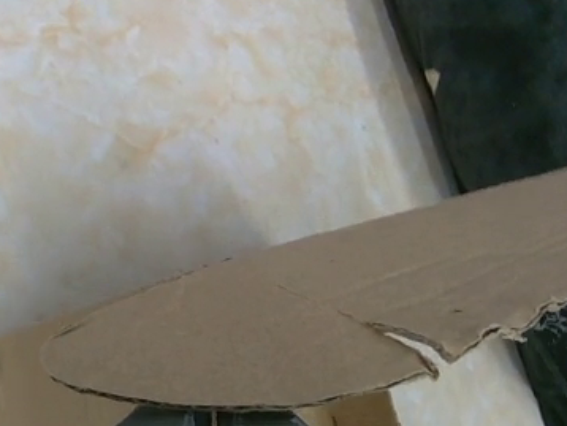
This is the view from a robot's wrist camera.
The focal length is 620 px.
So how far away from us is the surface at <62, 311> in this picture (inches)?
The surface at <62, 311> sits about 14.0 in away.
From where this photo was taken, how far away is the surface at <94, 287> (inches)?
It's 14.8 in away.
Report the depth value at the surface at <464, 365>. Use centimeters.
It's 61.0 cm away.
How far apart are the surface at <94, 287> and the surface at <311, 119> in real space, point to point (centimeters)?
That's roughly 26.3 cm.
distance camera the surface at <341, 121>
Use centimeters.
I'd say 58.6 cm.
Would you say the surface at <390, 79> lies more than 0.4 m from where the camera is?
Yes.
